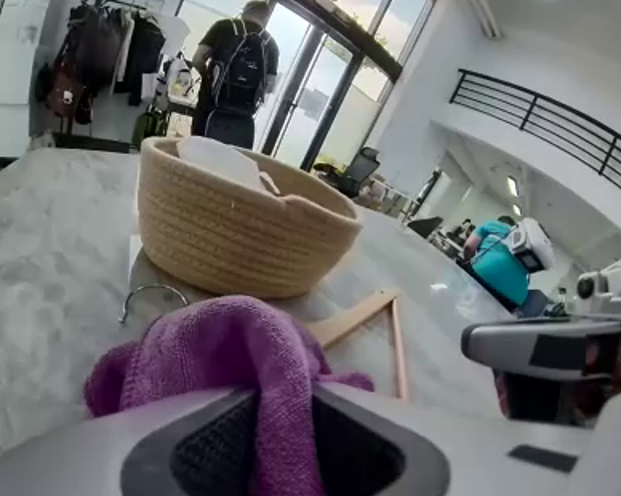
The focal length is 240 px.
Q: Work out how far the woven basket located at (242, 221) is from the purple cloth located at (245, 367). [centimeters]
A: approx. 9.4 centimeters
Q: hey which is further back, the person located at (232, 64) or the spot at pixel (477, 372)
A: the person located at (232, 64)
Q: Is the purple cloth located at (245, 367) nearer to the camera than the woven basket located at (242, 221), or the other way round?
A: the purple cloth
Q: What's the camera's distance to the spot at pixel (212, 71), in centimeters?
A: approx. 119.8 centimeters
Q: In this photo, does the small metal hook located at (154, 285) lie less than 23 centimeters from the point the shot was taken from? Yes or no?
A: yes
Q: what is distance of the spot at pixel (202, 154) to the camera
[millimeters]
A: approx. 205 millimeters
